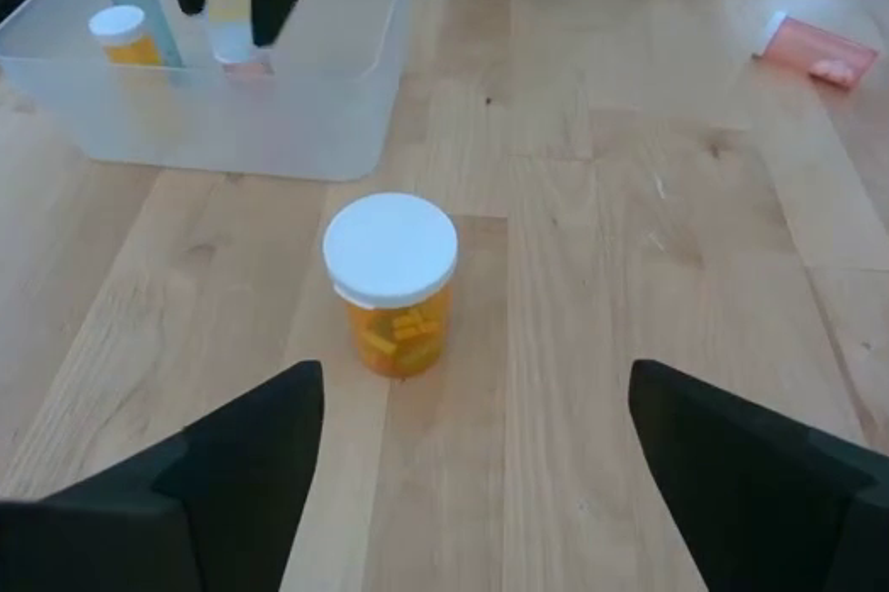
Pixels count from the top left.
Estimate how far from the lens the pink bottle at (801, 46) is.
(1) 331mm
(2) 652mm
(1) 331mm
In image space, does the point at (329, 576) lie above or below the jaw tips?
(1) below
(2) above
(1) below
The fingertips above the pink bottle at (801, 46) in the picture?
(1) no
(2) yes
(1) no
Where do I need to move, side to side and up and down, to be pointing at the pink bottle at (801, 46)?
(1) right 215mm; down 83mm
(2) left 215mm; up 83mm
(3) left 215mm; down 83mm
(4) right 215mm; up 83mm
(4) right 215mm; up 83mm
